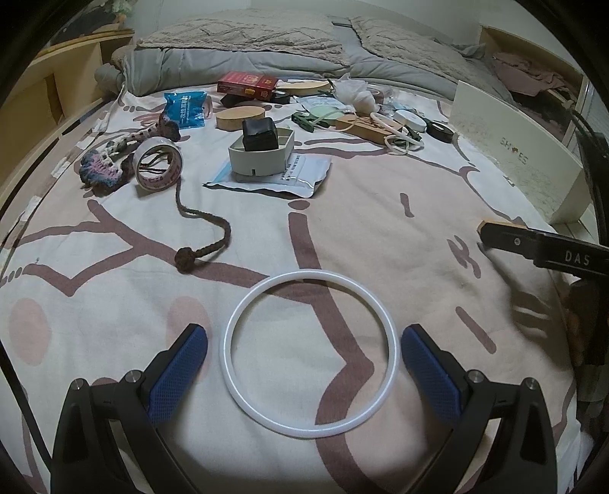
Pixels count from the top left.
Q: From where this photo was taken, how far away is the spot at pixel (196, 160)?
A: Roughly 0.20 metres.
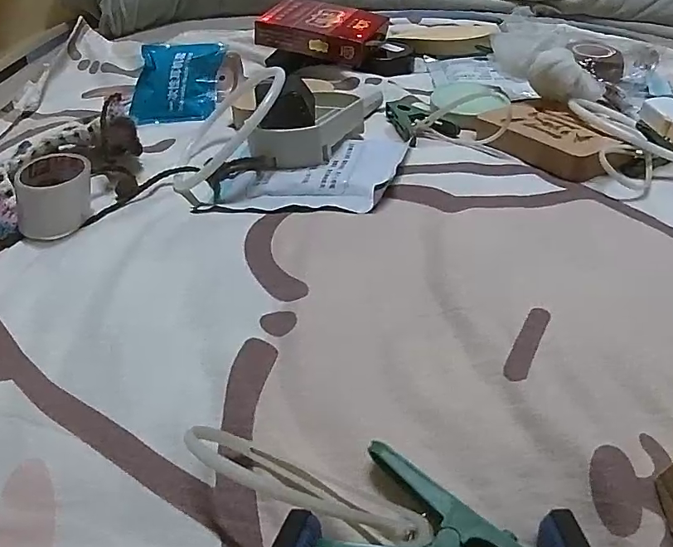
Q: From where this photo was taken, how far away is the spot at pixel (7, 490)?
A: Roughly 0.13 metres.
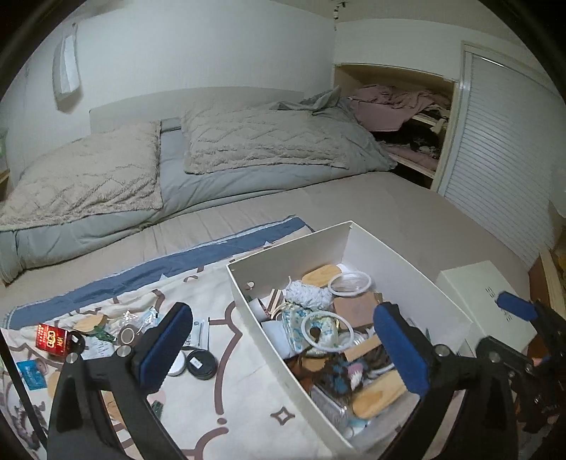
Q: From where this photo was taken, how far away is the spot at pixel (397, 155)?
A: Roughly 1.03 metres.
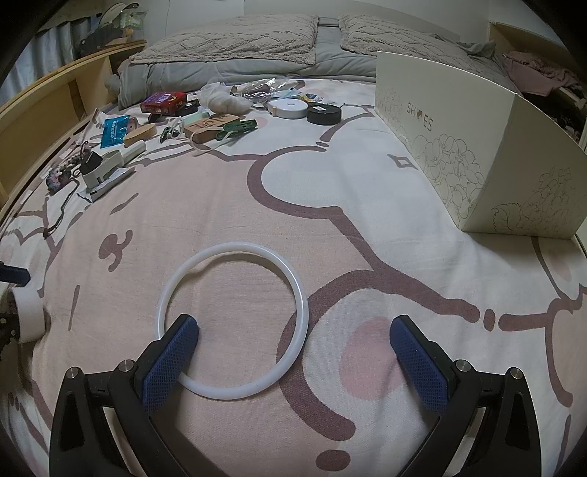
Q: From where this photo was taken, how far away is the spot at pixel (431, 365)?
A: Roughly 0.06 metres.
